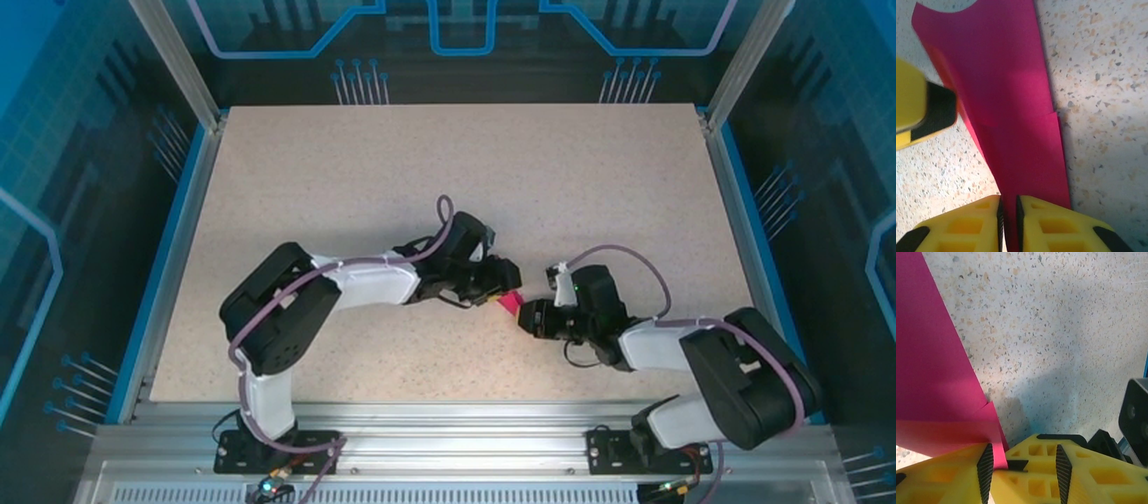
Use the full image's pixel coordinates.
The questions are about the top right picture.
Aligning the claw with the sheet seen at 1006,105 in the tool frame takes 0 centimeters to the left and 3 centimeters up.
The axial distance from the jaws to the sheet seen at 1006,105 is 4 centimeters.
